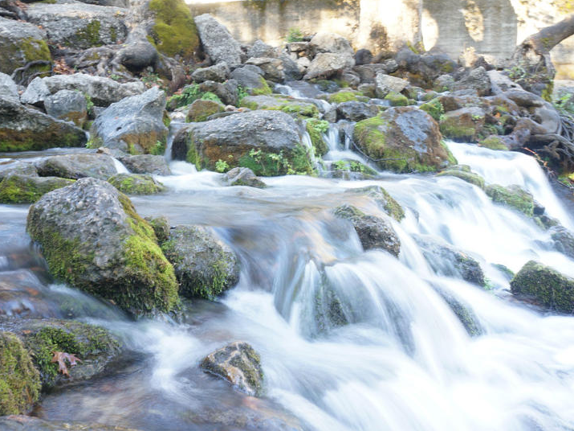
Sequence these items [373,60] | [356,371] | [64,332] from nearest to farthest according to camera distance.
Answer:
[64,332] → [356,371] → [373,60]

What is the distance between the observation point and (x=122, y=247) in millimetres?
3540

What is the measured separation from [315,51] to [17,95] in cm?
1095

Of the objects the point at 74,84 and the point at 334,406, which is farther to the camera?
the point at 74,84

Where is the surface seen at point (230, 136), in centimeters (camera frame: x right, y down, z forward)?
(-96, -135, 836)

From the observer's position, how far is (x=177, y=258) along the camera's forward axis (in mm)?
4112

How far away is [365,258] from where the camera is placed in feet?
16.9

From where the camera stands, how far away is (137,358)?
329cm

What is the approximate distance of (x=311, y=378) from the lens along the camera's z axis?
11.5 ft

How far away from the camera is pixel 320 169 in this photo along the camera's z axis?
361 inches

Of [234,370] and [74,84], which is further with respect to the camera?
[74,84]

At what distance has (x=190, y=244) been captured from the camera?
4.27 m

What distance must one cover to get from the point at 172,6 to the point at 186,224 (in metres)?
14.1

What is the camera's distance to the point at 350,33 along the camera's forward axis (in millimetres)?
21070

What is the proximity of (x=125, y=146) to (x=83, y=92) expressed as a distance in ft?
10.4

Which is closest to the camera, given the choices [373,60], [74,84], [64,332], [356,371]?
[64,332]

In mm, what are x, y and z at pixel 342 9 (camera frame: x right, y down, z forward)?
(2332, -8740, 21160)

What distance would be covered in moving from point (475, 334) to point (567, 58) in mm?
19435

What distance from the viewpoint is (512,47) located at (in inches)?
805

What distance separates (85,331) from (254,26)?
20.3 m

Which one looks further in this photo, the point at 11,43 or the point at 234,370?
the point at 11,43

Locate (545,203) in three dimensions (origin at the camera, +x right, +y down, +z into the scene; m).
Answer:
(5.19, -0.23, 10.19)

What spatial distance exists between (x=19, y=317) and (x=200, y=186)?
4.52 metres
